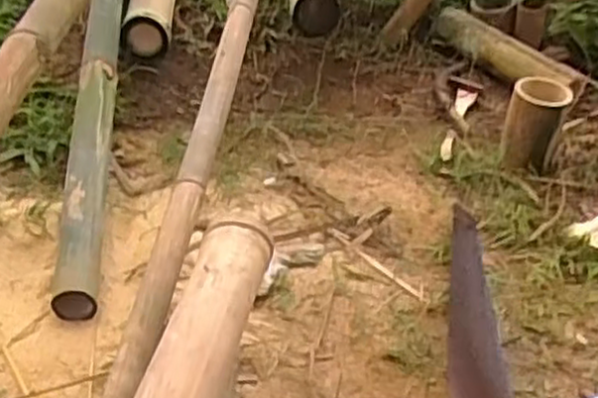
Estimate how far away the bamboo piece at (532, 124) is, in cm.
107.7
